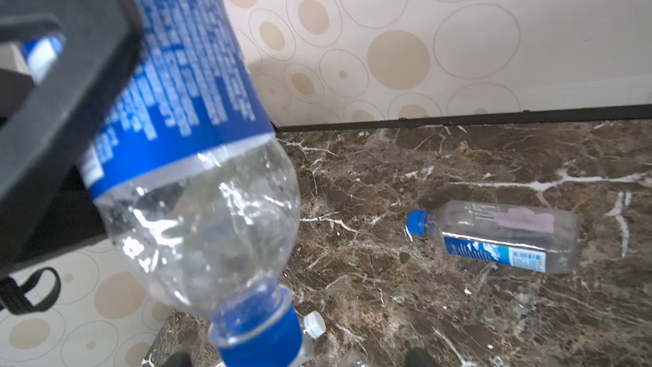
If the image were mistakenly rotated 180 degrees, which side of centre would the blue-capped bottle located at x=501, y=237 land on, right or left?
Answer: Left.
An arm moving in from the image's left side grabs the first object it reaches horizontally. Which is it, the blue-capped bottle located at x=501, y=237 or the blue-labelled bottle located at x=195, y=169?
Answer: The blue-labelled bottle.
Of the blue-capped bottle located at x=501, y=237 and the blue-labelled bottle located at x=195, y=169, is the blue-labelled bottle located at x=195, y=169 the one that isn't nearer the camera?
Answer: No.
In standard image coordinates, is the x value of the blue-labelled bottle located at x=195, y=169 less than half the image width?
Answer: Yes.
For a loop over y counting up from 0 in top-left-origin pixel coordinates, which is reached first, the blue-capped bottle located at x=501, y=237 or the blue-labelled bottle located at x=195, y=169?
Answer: The blue-labelled bottle.
